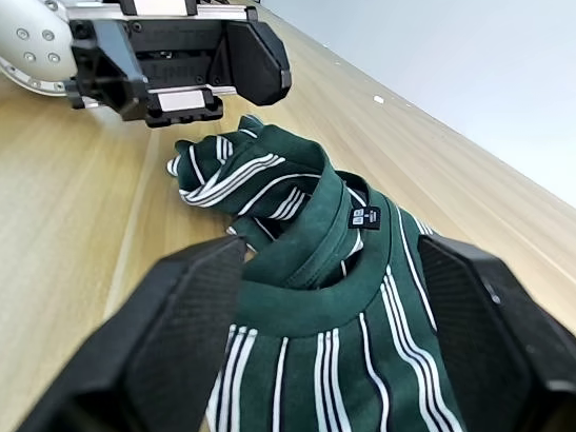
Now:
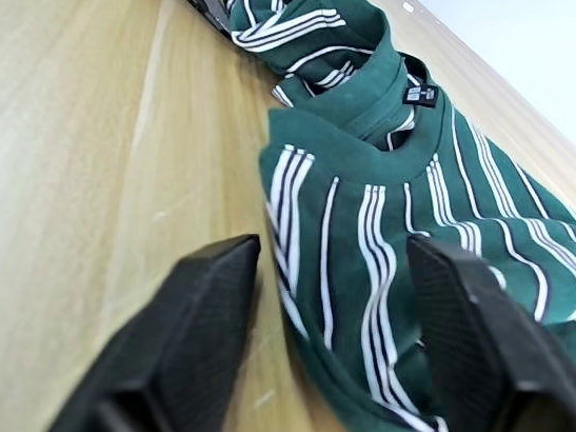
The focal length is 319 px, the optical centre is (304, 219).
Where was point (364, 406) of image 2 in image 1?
out of view
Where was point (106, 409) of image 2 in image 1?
on the gripper
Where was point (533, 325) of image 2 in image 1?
on the gripper
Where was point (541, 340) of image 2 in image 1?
on the gripper
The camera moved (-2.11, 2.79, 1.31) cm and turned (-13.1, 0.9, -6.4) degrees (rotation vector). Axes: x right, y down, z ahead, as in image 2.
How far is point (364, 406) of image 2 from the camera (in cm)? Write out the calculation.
Same point in image 1: out of view, so can't triangulate
Depth by eye ≈ 8.9 cm
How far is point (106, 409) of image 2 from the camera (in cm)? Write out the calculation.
Same point in image 1: it moves with the camera, so can't triangulate
Depth by eye ≈ 5.2 cm
